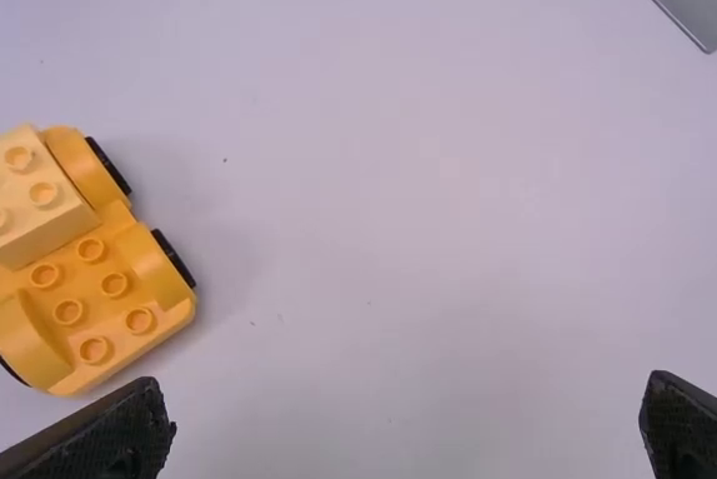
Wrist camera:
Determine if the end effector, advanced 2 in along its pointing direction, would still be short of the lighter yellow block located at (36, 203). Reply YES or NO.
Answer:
YES
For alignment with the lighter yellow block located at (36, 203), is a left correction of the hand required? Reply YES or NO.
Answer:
YES
